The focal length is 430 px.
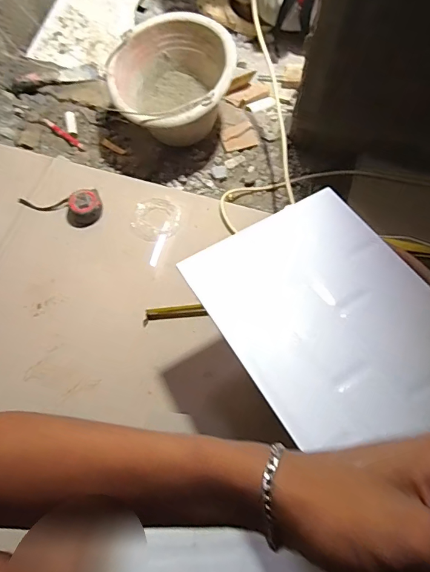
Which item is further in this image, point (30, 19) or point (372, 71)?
point (30, 19)

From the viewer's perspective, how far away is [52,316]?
2.392ft

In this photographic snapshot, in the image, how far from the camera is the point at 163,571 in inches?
22.10

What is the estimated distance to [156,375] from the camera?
0.687 metres

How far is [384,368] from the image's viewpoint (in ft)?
1.558

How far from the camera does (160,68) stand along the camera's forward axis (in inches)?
36.49

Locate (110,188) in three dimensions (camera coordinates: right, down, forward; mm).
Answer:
(-204, -190, 835)

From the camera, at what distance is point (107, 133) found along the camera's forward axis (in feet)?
3.146

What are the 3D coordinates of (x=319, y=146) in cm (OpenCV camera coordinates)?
(21.8, -29.2, 89.0)

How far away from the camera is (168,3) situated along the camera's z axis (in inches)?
48.57

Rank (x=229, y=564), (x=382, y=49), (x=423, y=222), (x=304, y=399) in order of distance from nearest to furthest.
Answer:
(x=304, y=399) < (x=229, y=564) < (x=382, y=49) < (x=423, y=222)

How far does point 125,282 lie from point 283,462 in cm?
58.4

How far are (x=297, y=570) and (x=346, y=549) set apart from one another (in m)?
0.465

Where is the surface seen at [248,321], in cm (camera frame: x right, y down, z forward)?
(4.0, 4.3, 51.2)

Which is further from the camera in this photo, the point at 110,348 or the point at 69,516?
the point at 110,348

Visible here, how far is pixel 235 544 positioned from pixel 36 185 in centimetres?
71.6

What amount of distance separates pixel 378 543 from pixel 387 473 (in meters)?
0.032

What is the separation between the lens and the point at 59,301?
741 millimetres

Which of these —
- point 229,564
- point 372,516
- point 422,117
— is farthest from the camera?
point 422,117

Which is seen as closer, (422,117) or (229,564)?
(229,564)

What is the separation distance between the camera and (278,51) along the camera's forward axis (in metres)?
1.111

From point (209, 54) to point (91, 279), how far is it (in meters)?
0.518

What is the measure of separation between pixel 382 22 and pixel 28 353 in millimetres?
747
